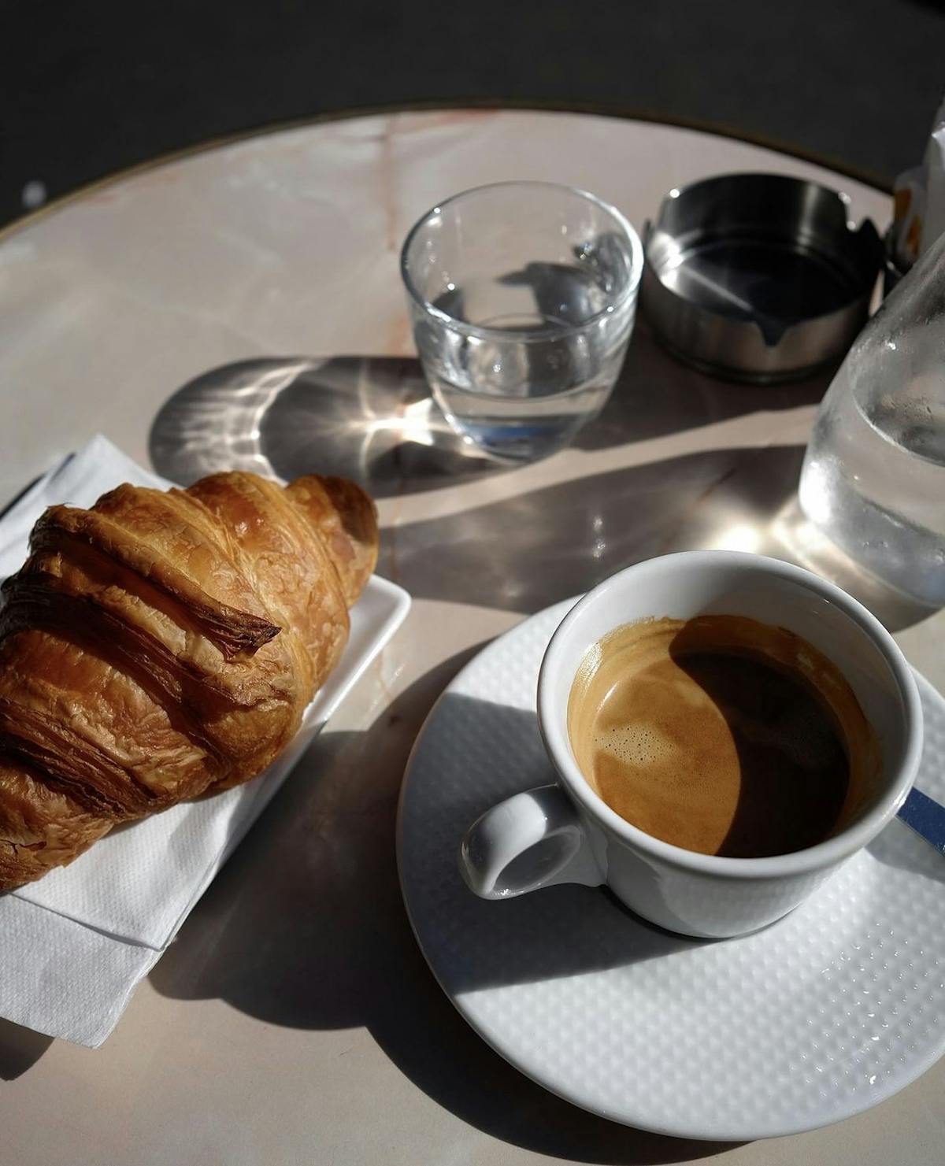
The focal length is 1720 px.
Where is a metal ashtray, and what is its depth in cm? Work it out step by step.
Location: (757, 276)
Endpoints: (643, 274), (874, 279)
Size in pixels = sqrt((874 - 643)^2 + (279 - 274)^2) = 231 px
Physical size: about 6.4 cm
Depth = focal length * physical size / size in pixels = 1720 * 6.4 / 231 = 47.7 cm
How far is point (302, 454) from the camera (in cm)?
46.5
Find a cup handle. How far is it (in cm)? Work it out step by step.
Location: (528, 846)
Endpoints: (460, 860), (586, 834)
Size in pixels = sqrt((586 - 460)^2 + (860 - 834)^2) = 129 px
Physical size: about 2.5 cm
Depth = focal length * physical size / size in pixels = 1720 * 2.5 / 129 = 33.3 cm
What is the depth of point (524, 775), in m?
0.375
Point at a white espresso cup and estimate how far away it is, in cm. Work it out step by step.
Location: (652, 862)
Endpoints: (484, 897), (869, 613)
Size in pixels = sqrt((869 - 484)^2 + (897 - 613)^2) = 478 px
Physical size: about 9.4 cm
Depth = focal length * physical size / size in pixels = 1720 * 9.4 / 478 = 33.8 cm
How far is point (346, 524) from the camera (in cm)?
40.6
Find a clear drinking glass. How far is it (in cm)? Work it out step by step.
Location: (520, 310)
Endpoints: (513, 460), (528, 182)
Size in pixels = sqrt((528 - 513)^2 + (460 - 182)^2) = 278 px
Physical size: about 7.5 cm
Depth = focal length * physical size / size in pixels = 1720 * 7.5 / 278 = 46.4 cm
